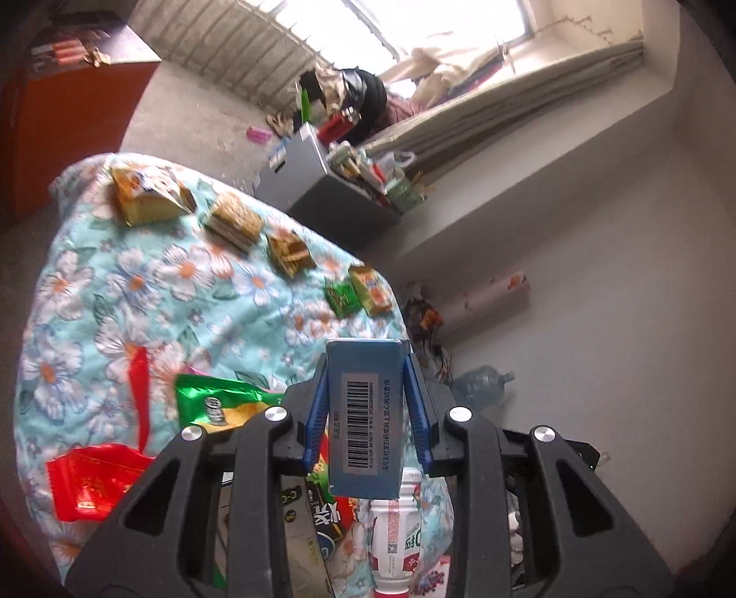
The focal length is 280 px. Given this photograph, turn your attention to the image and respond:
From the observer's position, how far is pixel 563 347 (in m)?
1.446

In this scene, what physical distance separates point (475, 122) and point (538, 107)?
401 mm

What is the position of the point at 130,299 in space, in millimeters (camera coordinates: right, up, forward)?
(-214, -6, 185)

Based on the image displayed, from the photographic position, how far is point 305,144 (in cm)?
102.5

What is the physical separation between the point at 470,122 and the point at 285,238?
1302 millimetres

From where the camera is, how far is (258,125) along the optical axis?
1.535 meters

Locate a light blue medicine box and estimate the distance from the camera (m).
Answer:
(365, 414), 0.100 m

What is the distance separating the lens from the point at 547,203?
1.431m

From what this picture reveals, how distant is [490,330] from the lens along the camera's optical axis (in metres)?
1.747

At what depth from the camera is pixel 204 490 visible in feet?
0.165

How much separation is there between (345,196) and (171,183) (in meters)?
0.879

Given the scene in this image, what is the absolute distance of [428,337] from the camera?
5.315 ft

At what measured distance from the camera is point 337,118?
997 mm

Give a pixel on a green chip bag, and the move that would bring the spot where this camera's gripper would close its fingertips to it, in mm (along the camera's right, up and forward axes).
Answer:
(215, 405), offset (-122, -55, 57)

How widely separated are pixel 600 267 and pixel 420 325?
4.063ft

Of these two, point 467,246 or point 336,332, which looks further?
point 467,246

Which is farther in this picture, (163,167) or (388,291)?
(388,291)

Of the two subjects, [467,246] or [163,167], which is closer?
[163,167]

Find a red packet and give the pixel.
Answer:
(92, 479)

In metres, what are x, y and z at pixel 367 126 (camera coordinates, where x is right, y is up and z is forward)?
(-0.017, 0.886, 1.330)
